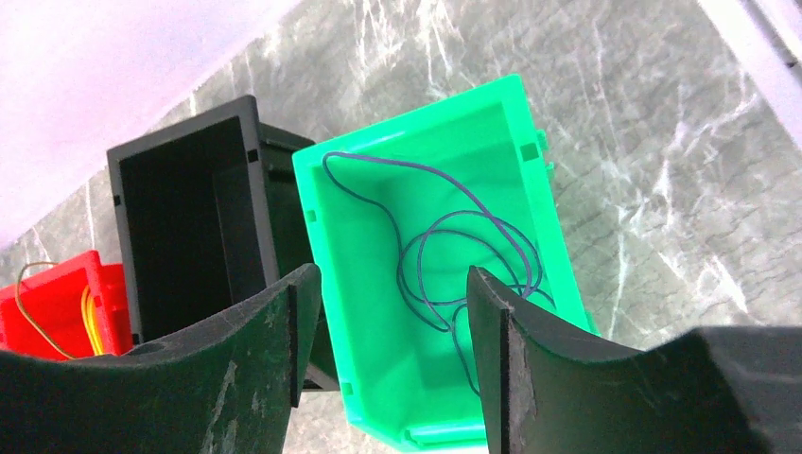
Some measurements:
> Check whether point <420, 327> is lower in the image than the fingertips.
Yes
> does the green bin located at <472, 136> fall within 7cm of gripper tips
No
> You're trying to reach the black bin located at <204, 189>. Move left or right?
Left
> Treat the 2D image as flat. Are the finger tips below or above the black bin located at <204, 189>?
Below
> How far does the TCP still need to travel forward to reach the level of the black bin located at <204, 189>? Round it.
0.15m
